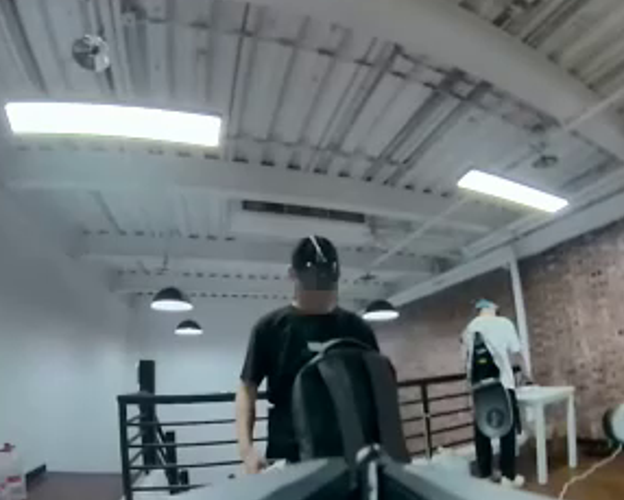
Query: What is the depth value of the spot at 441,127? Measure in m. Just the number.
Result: 2.563
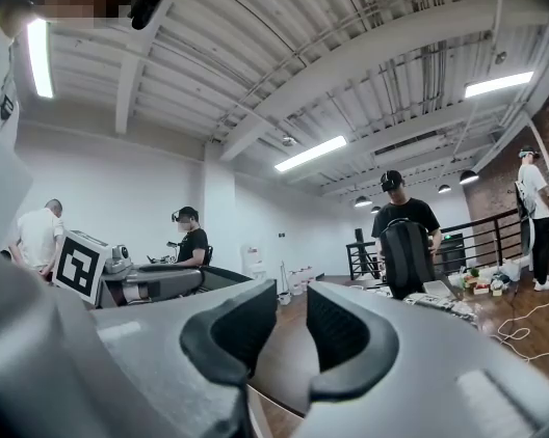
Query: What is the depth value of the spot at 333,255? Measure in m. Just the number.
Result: 4.927
